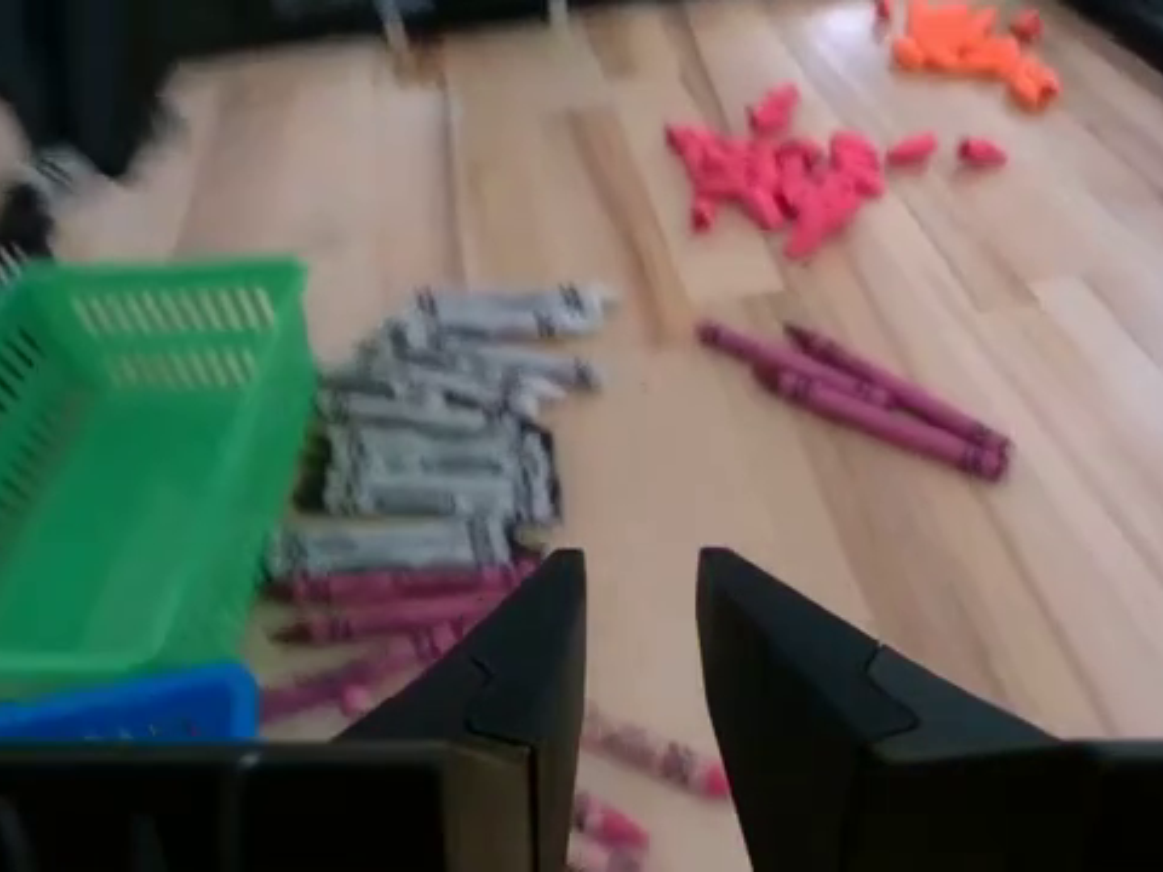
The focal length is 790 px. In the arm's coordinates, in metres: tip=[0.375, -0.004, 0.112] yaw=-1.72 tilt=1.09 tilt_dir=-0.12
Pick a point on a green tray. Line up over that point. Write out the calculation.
Green tray: pixel (35, 461)
Where the gripper would land: (642, 829)
Gap right in the picture ~ -0.208 m
Gap up in the picture ~ 0.120 m
Picture right, in the arm's axes = (cos(yaw), sin(yaw)) = (cos(-1.72), sin(-1.72)) = (-0.149, -0.989)
Picture up, in the arm's axes = (-sin(yaw), cos(yaw)) = (0.989, -0.149)
Move = gap right * picture right + gap up * picture up = -0.208 * (-0.149, -0.989) + 0.120 * (0.989, -0.149) = (0.150, 0.188) m
New position = tip + move = (0.375, -0.004) + (0.150, 0.188) = (0.525, 0.184) m
Length of the move = sqrt(0.150**2 + 0.188**2) = 0.241 m
Lined up before moving (within 0.02 m)? 0.241 >= 0.02, so no
